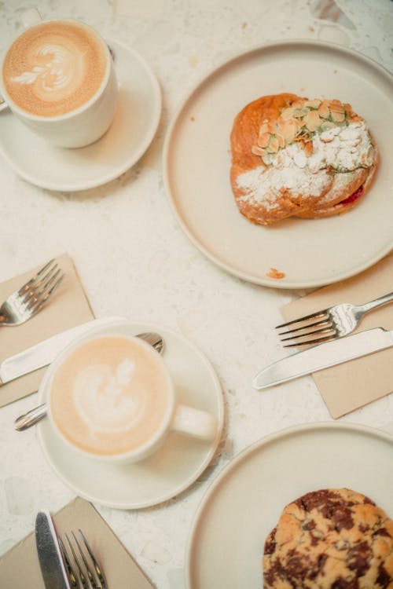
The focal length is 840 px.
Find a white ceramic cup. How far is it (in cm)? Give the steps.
Location: (172, 409)
Edge pixels: (57, 357), (211, 439)
Apparent size = √((211 − 57)² + (439 − 357)²) = 174 px
Physical size ≈ 12.6 cm
Depth = focal length × physical size ÷ apparent size = 840 × 12.6 ÷ 174 = 60.8 cm
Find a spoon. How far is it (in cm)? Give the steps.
Location: (42, 408)
Edge pixels: (15, 427), (159, 336)
Apparent size = √((159 − 15)² + (427 − 336)²) = 170 px
Physical size ≈ 13.3 cm
Depth = focal length × physical size ÷ apparent size = 840 × 13.3 ÷ 170 = 65.7 cm
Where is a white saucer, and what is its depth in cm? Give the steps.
Location: (165, 459)
Edge pixels: (86, 499), (215, 374)
Apparent size = √((215 − 86)² + (499 − 374)²) = 180 px
Physical size ≈ 14.1 cm
Depth = focal length × physical size ÷ apparent size = 840 × 14.1 ÷ 180 = 65.8 cm
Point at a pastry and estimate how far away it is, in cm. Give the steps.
Location: (299, 158)
Edge pixels: (232, 164), (376, 151)
Apparent size = √((376 − 232)² + (164 − 151)²) = 145 px
Physical size ≈ 12.0 cm
Depth = focal length × physical size ÷ apparent size = 840 × 12.0 ÷ 145 = 69.5 cm
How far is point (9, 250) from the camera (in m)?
0.74
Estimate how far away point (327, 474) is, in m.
0.66
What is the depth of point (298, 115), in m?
0.69
